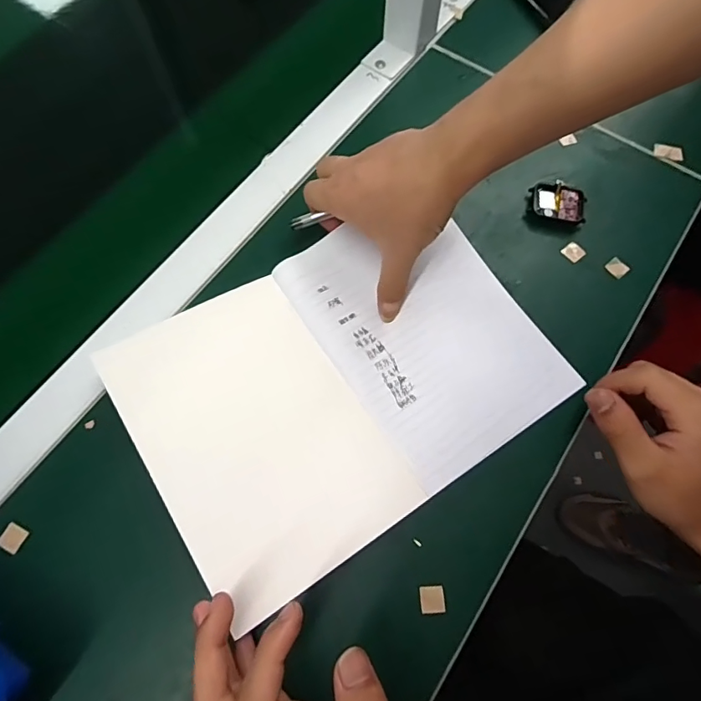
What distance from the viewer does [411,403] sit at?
355 millimetres

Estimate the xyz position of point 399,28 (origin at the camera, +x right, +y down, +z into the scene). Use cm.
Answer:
(4.7, -31.1, 46.4)

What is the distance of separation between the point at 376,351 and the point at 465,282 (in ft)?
0.312

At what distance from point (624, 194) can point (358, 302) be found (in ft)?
0.851

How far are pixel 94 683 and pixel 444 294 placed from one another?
0.353 metres

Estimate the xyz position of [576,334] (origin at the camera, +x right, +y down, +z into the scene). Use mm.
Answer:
(177, -13, 376)

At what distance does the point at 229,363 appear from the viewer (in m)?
0.390

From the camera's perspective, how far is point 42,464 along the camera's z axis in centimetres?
33.6

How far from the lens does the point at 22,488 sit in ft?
1.085

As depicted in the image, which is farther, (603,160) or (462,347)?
(603,160)

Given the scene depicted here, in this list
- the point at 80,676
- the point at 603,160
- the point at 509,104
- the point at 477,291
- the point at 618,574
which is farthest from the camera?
the point at 618,574

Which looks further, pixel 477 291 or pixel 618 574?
pixel 618 574

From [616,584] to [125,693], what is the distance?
0.950 m

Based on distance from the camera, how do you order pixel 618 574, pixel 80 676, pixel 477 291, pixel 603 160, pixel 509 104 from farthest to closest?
pixel 618 574 → pixel 603 160 → pixel 477 291 → pixel 80 676 → pixel 509 104

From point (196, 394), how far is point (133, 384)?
44mm

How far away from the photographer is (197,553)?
0.978 feet

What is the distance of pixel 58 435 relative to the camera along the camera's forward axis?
34.6cm

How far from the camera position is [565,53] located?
224 mm

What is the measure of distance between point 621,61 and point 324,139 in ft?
0.929

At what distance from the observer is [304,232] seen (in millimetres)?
430

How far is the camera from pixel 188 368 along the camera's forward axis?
37.3cm

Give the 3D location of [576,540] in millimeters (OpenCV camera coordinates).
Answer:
(452, 380, 961)

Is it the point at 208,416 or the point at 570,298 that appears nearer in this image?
the point at 208,416
